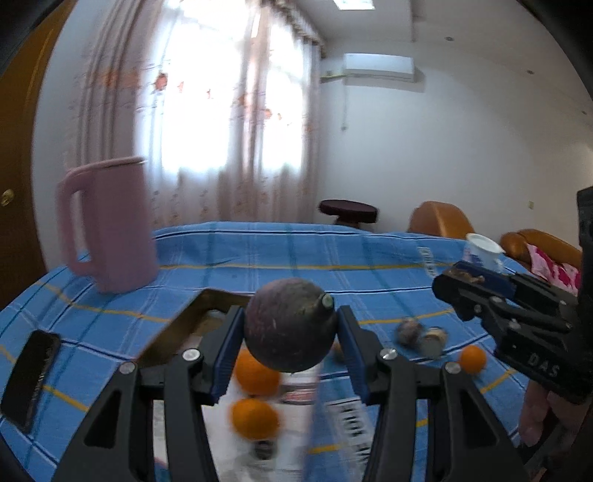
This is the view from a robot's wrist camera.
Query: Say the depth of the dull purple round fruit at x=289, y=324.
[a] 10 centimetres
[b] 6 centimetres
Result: [a] 10 centimetres
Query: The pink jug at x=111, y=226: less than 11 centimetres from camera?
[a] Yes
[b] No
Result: [b] No
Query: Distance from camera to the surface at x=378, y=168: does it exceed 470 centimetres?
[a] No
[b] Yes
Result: [a] No
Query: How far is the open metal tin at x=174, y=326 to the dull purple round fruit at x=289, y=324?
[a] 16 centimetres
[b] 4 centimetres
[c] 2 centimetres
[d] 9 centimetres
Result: [a] 16 centimetres
